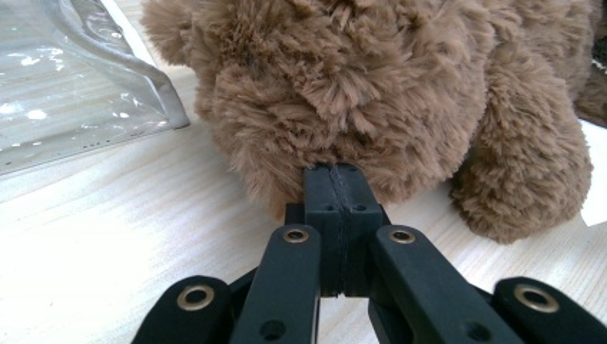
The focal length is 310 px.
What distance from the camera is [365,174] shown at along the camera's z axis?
120mm

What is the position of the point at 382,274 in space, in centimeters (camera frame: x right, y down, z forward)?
(1.8, 2.3, 6.9)

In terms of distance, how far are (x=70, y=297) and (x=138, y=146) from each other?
82mm

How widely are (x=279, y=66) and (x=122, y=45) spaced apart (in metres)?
0.19

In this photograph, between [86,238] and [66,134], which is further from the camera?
[66,134]

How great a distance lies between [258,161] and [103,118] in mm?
126

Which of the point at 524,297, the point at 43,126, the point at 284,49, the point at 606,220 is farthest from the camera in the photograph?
the point at 606,220

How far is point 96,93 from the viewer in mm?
193

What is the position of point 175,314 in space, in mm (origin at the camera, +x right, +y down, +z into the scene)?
(-22, 25, 54)

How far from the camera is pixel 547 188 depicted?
6.16 inches

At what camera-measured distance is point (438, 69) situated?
0.11 meters

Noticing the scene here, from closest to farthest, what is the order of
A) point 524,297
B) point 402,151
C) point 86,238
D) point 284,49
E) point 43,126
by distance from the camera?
point 524,297, point 284,49, point 402,151, point 86,238, point 43,126

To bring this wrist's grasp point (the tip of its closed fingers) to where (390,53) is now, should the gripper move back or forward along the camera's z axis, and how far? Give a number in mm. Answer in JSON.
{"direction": "back", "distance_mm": 19}

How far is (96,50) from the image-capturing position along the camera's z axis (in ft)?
0.42

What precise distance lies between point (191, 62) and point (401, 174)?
0.304 feet

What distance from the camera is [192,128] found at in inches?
7.54

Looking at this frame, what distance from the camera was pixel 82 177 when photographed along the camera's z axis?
0.524 ft

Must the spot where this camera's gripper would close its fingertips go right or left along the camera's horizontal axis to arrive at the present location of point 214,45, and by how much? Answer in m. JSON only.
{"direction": "left", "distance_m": 0.039}

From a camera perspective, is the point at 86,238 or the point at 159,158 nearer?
the point at 86,238

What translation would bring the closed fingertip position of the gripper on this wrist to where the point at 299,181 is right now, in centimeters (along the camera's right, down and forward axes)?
(-1.1, -0.4, 0.4)

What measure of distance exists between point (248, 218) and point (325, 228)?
0.09 meters

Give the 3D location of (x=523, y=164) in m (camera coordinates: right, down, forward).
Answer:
(0.113, -0.004, 0.158)

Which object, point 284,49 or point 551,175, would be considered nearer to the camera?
point 284,49

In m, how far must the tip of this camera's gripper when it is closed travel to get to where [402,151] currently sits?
0.03

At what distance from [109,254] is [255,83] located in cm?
10.6

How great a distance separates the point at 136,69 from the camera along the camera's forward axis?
152 millimetres

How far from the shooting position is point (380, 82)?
97mm
